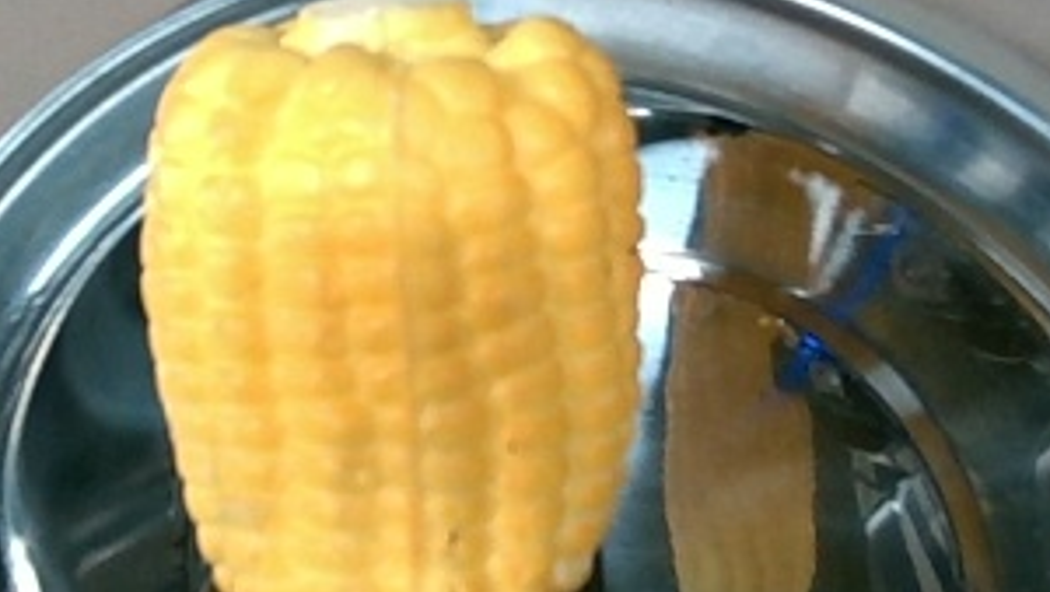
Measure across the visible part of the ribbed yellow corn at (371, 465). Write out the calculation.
Real size ≈ 4.1 cm
Edge pixels: (180, 465), (624, 465)
Size in the image = 624 - 180 = 444 px
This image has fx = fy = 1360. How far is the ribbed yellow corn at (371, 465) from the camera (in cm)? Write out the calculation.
Distance = focal length * real size / size in the image = 1360 * 4.1 / 444 = 12.6 cm
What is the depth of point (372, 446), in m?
0.118
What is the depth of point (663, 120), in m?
0.237
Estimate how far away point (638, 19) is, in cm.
17.3
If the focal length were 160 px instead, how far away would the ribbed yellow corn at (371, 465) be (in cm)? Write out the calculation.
Distance = focal length * real size / size in the image = 160 * 4.1 / 444 = 1.5 cm
